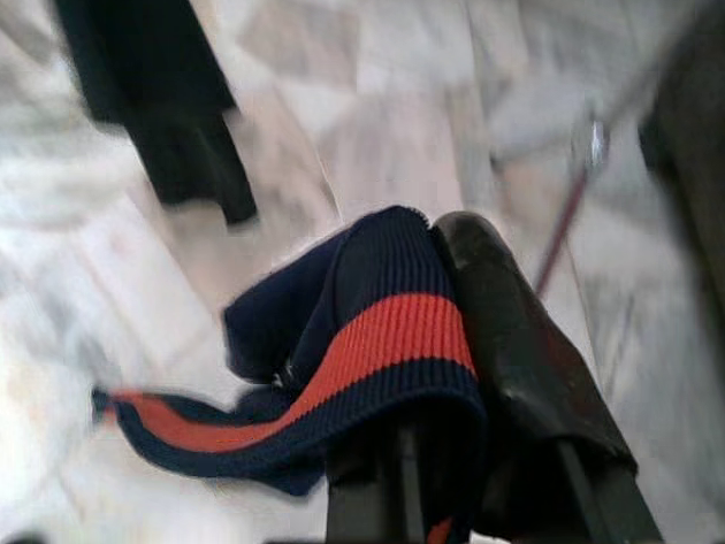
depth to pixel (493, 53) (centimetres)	109.0
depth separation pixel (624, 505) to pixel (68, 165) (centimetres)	79.8
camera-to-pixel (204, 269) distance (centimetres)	81.1
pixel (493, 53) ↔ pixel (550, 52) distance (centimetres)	14.4
